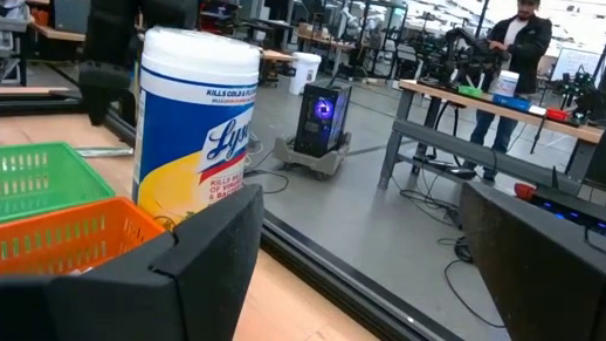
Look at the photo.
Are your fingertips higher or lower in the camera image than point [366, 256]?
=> In the camera image, the fingertips appear higher than point [366, 256].
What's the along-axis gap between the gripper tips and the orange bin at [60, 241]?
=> Measured along the approach axis, the fingertips are short of the orange bin at [60, 241] by 16.4cm.
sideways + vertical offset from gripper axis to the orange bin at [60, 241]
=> The alignment correction needed for the orange bin at [60, 241] in the gripper frame is 23.0cm to the left and 14.0cm down.
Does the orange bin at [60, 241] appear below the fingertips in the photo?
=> Yes.
